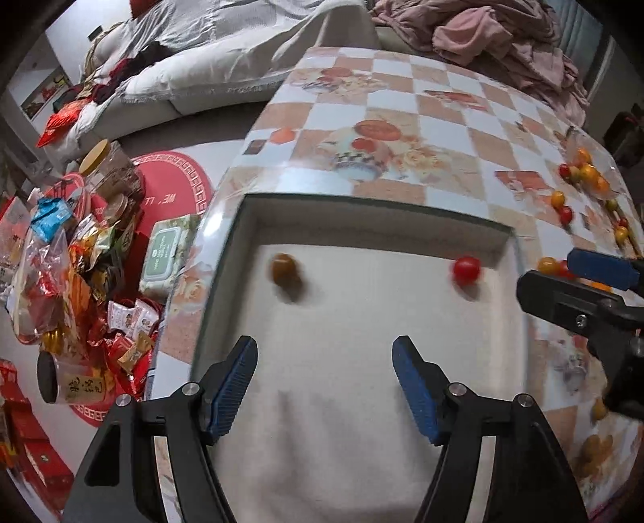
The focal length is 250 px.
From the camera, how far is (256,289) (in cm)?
17.7

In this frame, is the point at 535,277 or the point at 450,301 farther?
the point at 450,301

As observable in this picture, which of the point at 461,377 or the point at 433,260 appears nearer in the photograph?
the point at 461,377

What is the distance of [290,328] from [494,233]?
0.167 metres

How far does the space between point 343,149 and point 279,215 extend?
0.105m

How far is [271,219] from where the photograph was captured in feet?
0.620

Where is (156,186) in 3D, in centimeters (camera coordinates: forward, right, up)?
(50.3, -43.1, 22.8)

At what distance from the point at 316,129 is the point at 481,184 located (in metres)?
0.185

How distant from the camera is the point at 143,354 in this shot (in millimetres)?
307

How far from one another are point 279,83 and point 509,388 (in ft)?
3.637

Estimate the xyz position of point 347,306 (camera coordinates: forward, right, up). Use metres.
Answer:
(0.167, 0.016, -0.022)

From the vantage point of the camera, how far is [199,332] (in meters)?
0.133

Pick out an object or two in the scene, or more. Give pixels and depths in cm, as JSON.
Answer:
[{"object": "brownish-yellow tomato", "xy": [284, 270], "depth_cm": 16.4}, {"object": "wipes pack", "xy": [167, 252], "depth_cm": 35.4}, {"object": "red tomato", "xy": [466, 270], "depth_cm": 15.3}, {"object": "beige floor", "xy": [362, 322], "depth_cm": 16.2}]

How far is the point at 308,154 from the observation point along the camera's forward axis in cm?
22.6

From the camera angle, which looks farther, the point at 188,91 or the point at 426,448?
the point at 188,91

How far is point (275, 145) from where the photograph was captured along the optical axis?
0.771 feet

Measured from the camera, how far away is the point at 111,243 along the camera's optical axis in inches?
13.35

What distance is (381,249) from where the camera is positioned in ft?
0.595
